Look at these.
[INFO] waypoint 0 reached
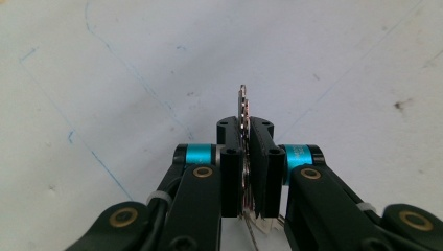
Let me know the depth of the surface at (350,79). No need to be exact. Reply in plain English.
I'd say 6 inches.

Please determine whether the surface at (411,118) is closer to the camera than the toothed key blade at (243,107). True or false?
False

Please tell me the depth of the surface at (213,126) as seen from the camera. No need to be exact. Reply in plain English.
Roughly 6 inches.

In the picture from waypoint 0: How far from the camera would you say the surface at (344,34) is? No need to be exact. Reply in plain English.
It's roughly 6 inches from the lens.

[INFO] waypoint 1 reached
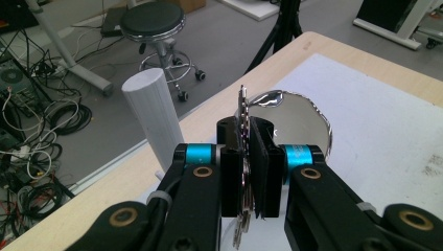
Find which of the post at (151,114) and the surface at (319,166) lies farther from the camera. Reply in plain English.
The post at (151,114) sits farther back.

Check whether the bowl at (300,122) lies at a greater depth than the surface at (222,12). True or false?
False

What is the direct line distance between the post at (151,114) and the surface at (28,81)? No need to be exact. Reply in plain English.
Roughly 59 inches in a straight line.

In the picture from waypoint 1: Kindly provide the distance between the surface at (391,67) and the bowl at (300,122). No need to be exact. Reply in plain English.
Roughly 15 inches.

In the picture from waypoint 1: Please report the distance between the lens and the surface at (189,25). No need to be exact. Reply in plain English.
The camera is 76 inches from the surface at (189,25).

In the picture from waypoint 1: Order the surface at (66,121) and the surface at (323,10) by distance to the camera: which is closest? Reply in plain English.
The surface at (66,121) is closest.

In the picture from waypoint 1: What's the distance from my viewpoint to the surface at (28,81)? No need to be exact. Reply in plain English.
Depth: 48 inches.

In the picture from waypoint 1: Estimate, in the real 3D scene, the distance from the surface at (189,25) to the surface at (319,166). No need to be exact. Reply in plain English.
The distance is about 82 inches.

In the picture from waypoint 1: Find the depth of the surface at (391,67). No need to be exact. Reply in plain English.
21 inches from the camera.

